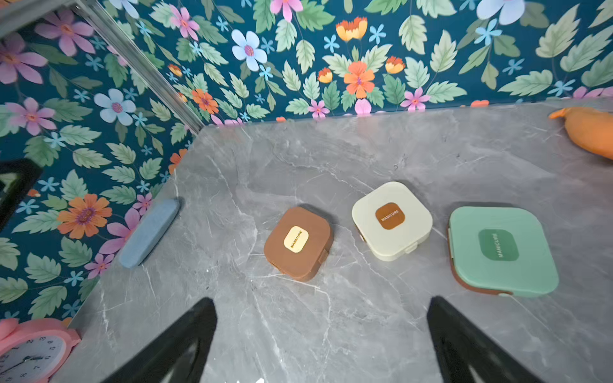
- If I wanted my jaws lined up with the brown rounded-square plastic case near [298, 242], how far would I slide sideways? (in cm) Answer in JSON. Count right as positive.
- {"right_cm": -2.5}
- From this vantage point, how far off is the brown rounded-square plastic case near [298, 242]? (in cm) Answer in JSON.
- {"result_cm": 37.6}
